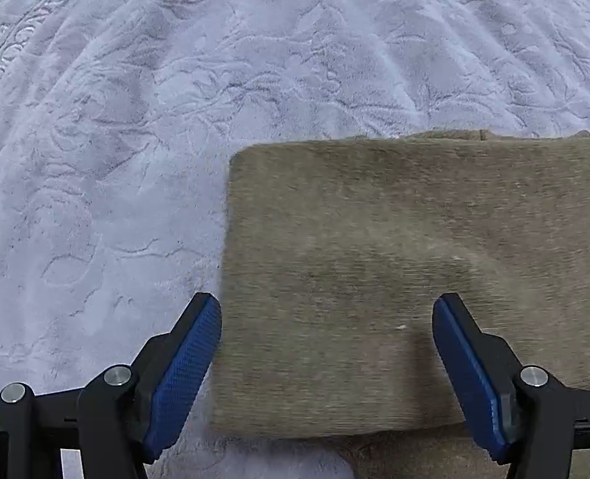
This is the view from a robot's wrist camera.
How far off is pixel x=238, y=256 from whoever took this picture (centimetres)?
About 16.6 cm.
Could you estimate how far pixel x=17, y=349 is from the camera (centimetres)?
17.7 cm.
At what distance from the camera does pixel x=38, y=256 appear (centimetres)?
Depth: 19.6 cm.
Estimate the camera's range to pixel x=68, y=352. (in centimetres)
The depth is 17.7 cm.
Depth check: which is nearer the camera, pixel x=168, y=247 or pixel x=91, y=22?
Pixel x=168, y=247 is nearer.
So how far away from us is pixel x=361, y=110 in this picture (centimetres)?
I'd estimate 22.0 cm.
